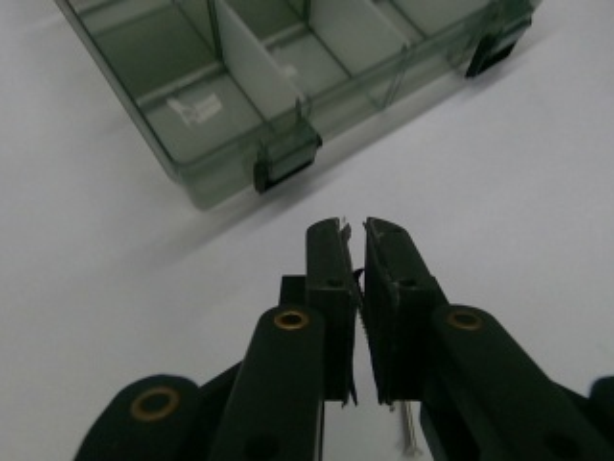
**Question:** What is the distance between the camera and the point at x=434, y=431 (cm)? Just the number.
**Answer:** 7.1

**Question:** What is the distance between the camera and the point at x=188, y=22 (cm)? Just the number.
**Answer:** 27.6

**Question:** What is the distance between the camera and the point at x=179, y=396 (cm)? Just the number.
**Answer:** 6.1

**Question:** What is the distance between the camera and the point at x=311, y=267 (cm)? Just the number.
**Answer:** 9.1

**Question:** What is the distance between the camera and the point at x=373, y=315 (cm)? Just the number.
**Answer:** 9.4

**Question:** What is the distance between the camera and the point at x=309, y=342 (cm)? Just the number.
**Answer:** 7.0

